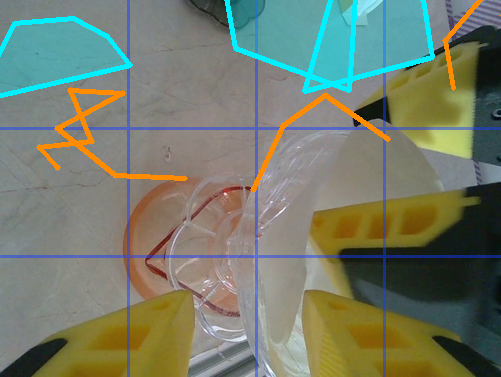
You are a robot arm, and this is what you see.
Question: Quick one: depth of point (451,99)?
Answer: roughly 0.142 meters

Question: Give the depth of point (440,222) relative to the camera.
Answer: roughly 0.080 meters

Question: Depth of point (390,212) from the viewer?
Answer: roughly 0.095 meters

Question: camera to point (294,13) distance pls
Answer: roughly 0.348 meters

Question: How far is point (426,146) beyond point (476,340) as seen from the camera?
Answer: roughly 0.078 meters

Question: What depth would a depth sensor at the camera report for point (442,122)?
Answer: roughly 0.151 meters

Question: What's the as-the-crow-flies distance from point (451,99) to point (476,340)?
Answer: roughly 0.106 meters

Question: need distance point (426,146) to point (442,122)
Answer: roughly 0.016 meters

